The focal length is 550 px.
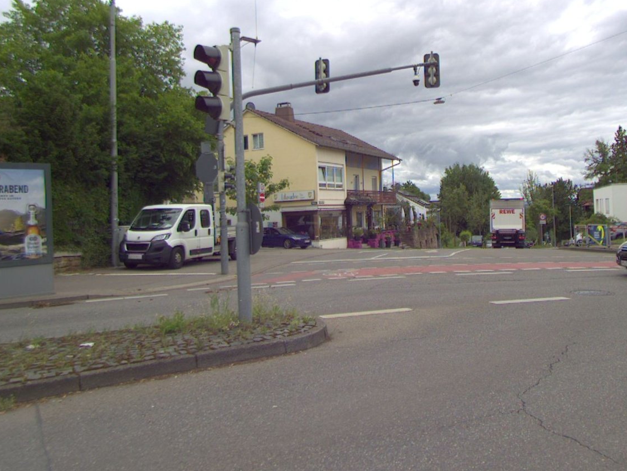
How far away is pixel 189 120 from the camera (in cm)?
2176

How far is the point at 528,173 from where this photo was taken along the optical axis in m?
63.0

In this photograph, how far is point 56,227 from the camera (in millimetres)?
17982

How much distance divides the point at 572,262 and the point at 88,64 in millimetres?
19688

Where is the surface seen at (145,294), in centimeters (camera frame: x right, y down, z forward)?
(-321, 108, 1085)

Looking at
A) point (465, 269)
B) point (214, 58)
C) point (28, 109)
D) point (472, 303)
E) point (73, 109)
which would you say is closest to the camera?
point (214, 58)

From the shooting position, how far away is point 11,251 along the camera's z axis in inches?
436

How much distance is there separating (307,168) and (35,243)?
28357 mm

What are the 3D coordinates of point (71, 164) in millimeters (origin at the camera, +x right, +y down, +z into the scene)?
(-7888, -2247, 18334)

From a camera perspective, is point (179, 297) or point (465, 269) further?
point (465, 269)

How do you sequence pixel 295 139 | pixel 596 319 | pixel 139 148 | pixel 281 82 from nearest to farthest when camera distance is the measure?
pixel 596 319, pixel 281 82, pixel 139 148, pixel 295 139

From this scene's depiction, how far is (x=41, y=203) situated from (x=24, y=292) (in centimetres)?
171

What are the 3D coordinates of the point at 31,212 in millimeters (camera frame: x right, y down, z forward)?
(-5618, -453, 11300)

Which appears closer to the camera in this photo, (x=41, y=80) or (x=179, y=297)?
(x=179, y=297)

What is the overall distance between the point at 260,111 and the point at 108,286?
29.6m

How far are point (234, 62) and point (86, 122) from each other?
14129 mm

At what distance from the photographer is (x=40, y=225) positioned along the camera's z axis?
450 inches

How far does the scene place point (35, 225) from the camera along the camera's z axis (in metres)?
11.3

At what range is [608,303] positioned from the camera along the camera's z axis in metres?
8.52

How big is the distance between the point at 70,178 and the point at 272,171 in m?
22.7

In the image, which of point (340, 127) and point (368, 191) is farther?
point (340, 127)

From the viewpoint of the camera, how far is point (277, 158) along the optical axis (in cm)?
4013

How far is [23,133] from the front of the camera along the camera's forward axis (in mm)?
17047
